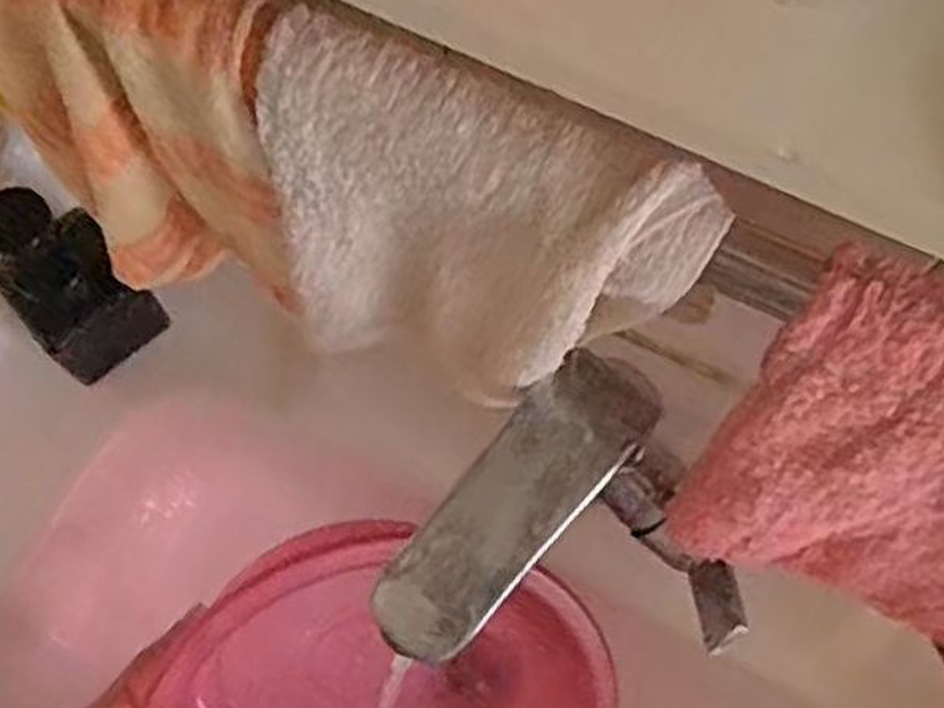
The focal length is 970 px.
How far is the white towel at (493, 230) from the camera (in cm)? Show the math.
Endpoints: (255, 82), (715, 251)
Physical size ≈ 16.2 cm
Apparent size = √((715 - 255)² + (251 - 82)²) = 490 px
Distance from the camera = focal length × physical size / apparent size = 970 × 16.2 / 490 = 32.1 cm
